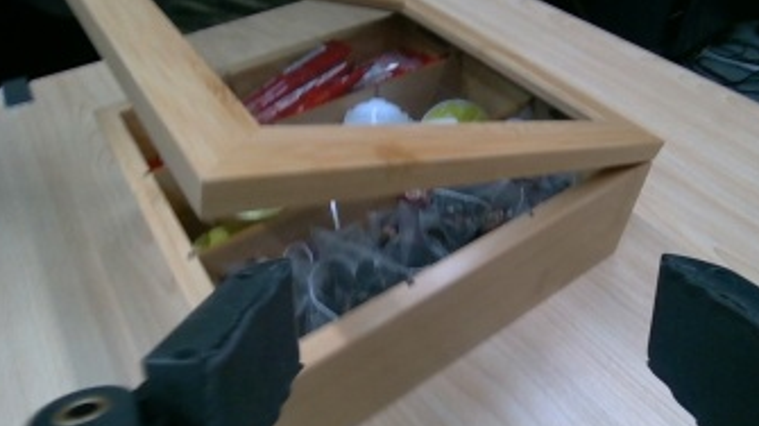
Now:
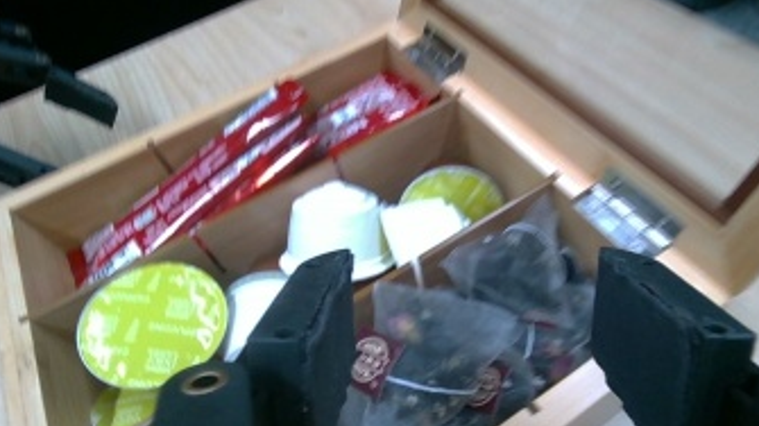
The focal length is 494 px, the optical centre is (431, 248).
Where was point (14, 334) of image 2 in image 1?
[141, 182]
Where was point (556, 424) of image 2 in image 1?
[546, 220]
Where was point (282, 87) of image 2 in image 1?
[328, 43]
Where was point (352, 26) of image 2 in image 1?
hidden
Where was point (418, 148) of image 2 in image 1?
[431, 91]
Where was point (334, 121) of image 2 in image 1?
[364, 74]
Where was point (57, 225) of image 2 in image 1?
[146, 132]
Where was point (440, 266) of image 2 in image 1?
hidden
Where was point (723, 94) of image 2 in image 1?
[646, 87]
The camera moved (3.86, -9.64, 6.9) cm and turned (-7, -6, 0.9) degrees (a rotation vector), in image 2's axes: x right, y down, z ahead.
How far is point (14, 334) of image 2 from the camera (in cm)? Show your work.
Match in image 1: (141, 182)
Lens distortion: small
Corrected for the turn = (141, 182) rotated by (7, 6, -0.9) degrees = (200, 129)
Disparity in y = 129 - 334 = -205 px
Pixels from centre = 129 - 248 = -119 px
Depth = (focal length × move down - pixels from centre × move ahead) / disparity = (494 × (-9.64) - (-119) × 6.9) / (-205) = (-4762.16 - (-821.1)) / (-205) = -3941.06 / (-205) = 19.2 cm
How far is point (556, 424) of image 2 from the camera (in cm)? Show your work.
Match in image 1: (546, 220)
Lens distortion: small
Corrected for the turn = (546, 220) rotated by (7, 6, -0.9) degrees = (603, 155)
Disparity in y = 155 - 424 = -269 px
Pixels from centre = 155 - 248 = -93 px
Depth = (focal length × move down - pixels from centre × move ahead) / disparity = (494 × (-9.64) - (-93) × 6.9) / (-269) = (-4762.16 - (-641.7)) / (-269) = -4120.46 / (-269) = 15.3 cm
